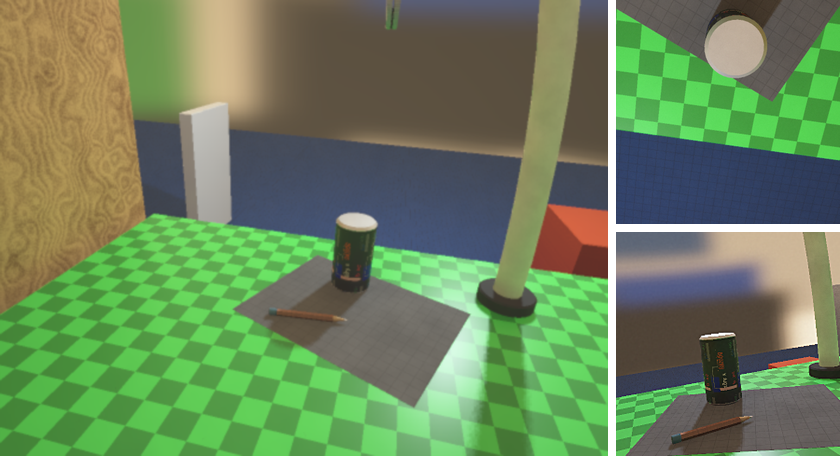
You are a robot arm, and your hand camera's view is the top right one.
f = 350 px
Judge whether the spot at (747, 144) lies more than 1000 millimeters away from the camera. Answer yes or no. no
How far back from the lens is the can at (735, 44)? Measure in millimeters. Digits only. 370
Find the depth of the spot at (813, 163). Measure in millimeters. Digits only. 1373
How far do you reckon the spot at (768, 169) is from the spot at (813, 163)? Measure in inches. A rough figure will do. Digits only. 7
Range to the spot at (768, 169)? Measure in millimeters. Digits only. 1374
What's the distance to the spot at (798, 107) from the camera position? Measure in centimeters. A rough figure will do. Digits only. 53
